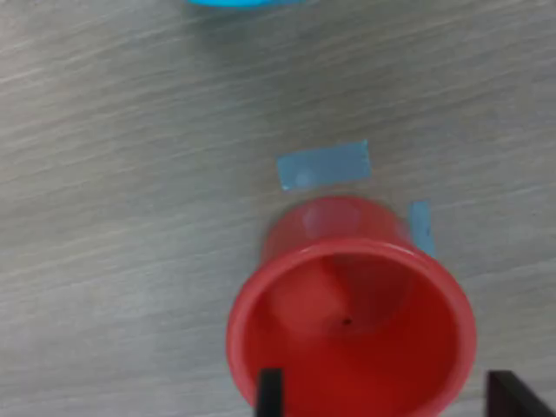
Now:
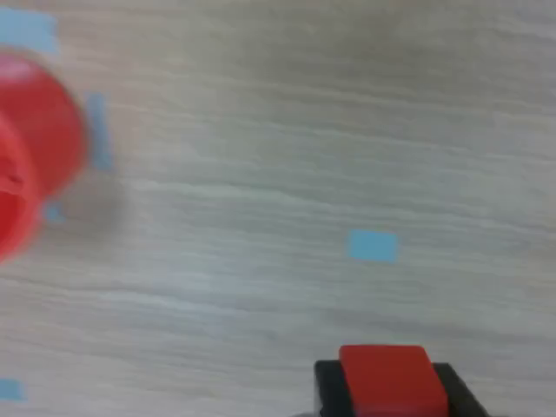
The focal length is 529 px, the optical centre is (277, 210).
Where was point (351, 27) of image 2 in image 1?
out of view
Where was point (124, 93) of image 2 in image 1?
[447, 191]
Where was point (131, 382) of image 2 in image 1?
out of view
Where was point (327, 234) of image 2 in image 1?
out of view
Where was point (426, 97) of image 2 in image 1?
out of view
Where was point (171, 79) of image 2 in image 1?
[499, 160]
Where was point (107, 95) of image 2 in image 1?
[427, 199]
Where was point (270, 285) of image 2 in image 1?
out of view
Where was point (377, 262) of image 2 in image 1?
out of view
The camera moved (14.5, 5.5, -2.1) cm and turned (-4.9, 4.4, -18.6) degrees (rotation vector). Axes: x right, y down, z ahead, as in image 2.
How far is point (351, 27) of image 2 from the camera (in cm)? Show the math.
Same point in image 1: out of view, so can't triangulate
Depth ≈ 25.7 cm
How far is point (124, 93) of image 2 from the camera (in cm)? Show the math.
Same point in image 1: (447, 191)
Lens distortion: small
With the camera's turn undone = (447, 191) rotated by (4.9, -4.4, 18.6) degrees = (409, 195)
Parallax in x = 409 − 124 = 285 px
Pixels from centre = 409 − 277 = 132 px
Depth = (focal length × move right − pixels from centre × move ahead) ÷ parallax = (529 × 14.5 − 132 × (-2.1)) ÷ 285 = (7670.5 − (-277.2)) ÷ 285 = 7947.7 ÷ 285 = 27.9 cm
